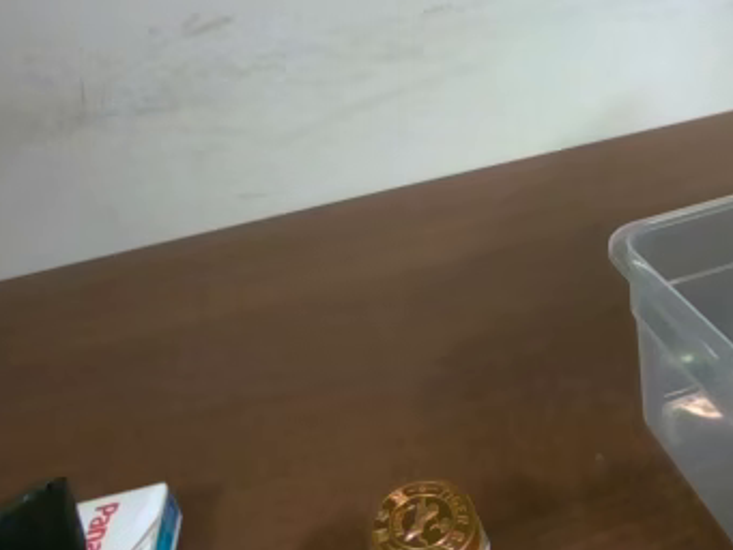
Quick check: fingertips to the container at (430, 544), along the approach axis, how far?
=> approximately 99 millimetres
